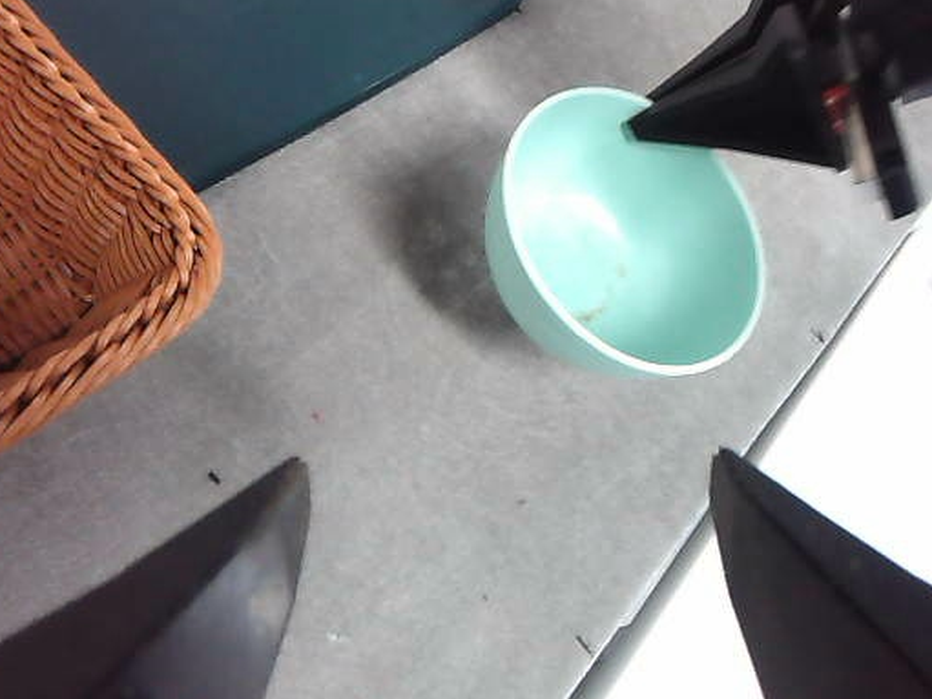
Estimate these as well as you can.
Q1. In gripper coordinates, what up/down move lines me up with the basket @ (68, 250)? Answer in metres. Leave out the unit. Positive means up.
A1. -0.025

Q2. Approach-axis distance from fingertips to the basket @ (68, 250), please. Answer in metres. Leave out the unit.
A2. 0.179

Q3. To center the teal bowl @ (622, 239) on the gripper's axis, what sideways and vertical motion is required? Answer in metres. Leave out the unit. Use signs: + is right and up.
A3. (0.050, -0.048)

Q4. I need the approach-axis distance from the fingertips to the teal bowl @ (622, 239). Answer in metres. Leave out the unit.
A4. 0.266

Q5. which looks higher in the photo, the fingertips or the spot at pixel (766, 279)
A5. the spot at pixel (766, 279)

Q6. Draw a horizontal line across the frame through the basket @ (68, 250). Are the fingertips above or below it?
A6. below

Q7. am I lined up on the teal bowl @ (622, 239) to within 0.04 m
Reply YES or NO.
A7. NO

